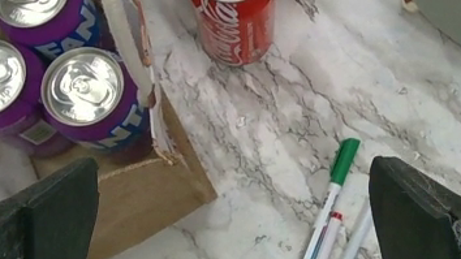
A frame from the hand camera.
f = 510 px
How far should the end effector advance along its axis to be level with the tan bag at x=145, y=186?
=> 7.6cm
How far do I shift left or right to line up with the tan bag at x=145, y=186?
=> Left: 5.9cm
